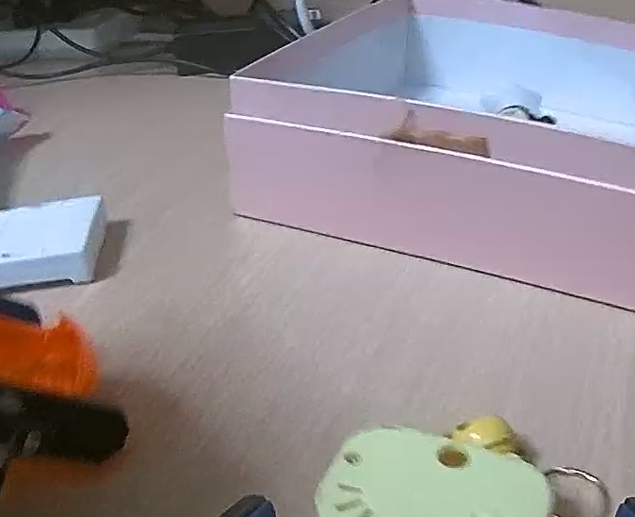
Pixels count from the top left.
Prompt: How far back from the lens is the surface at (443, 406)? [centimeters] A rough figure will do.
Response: ~23 cm.

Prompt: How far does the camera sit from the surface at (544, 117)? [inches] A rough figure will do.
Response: ~15 in.

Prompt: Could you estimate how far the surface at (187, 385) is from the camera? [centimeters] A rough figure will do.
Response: ~24 cm.

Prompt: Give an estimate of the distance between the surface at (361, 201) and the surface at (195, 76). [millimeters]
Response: ~273 mm.

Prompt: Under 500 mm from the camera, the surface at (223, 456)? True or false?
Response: True.

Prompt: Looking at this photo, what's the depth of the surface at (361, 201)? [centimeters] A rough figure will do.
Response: ~30 cm.

